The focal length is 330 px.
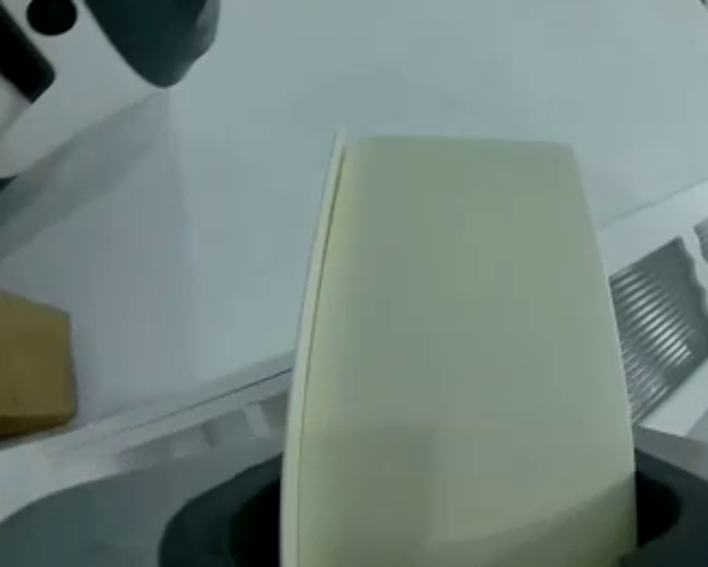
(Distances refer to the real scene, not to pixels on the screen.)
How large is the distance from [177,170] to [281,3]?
490mm

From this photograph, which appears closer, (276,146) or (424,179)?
(424,179)

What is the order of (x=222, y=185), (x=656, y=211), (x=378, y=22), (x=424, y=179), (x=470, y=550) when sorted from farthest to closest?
(x=378, y=22)
(x=222, y=185)
(x=656, y=211)
(x=424, y=179)
(x=470, y=550)

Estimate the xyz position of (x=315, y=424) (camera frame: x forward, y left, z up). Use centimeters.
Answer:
(8.6, 1.1, -3.7)

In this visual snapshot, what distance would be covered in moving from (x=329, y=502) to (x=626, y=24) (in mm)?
1550

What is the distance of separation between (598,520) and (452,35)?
919 millimetres

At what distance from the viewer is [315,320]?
9.7 cm

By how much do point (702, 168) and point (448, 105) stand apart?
2.913 ft

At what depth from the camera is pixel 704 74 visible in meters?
0.717

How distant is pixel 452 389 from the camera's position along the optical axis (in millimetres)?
82

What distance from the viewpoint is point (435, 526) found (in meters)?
0.071

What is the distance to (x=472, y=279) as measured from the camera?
9.0cm

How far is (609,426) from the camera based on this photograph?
0.066m

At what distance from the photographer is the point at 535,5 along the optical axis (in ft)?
2.309

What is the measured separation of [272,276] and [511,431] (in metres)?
0.513

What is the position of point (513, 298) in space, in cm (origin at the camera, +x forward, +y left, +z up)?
(8.6, -4.5, -0.5)

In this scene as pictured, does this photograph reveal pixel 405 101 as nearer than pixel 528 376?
No

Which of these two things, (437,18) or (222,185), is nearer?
(222,185)

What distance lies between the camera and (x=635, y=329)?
290 mm

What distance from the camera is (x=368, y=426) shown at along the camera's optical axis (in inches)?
3.29

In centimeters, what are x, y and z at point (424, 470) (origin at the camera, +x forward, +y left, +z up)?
(7.7, -1.6, -4.8)

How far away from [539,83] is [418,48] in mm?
319

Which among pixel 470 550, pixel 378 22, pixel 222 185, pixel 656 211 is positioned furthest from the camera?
pixel 378 22
